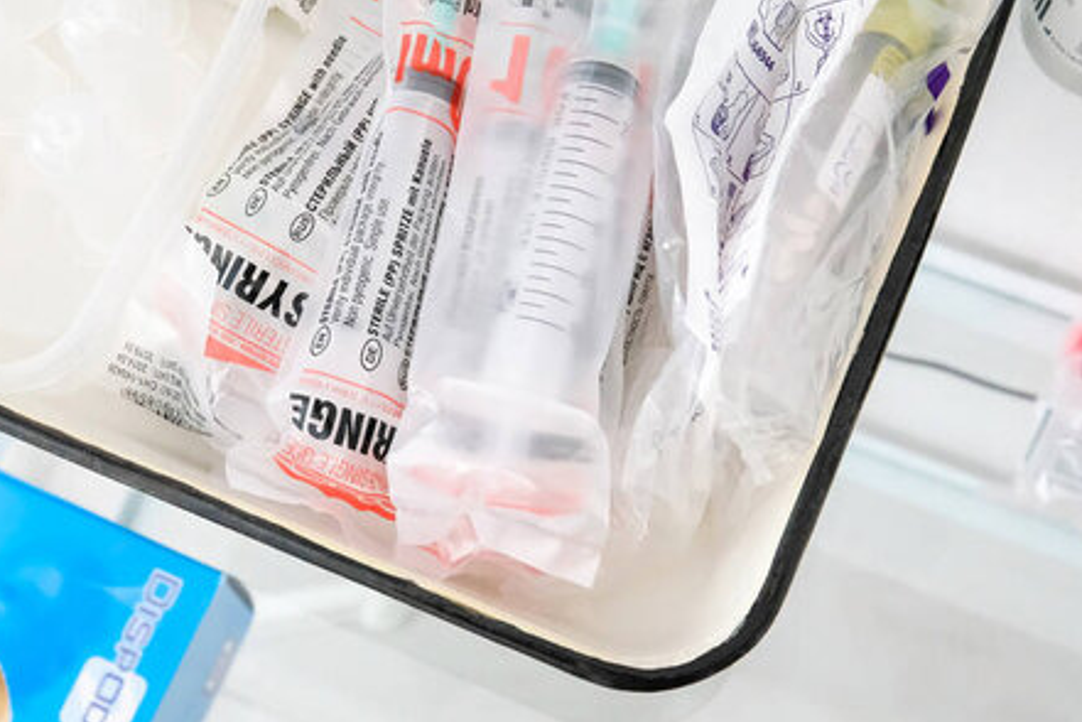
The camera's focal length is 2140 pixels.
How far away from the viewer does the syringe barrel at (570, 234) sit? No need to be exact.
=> 51 cm.
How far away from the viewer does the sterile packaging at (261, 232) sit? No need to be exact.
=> 53 cm.
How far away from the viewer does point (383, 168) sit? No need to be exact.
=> 53 cm.
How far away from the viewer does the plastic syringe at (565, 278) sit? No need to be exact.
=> 51 cm.
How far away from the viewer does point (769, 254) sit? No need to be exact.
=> 50 cm.
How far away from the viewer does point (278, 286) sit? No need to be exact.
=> 53 cm.
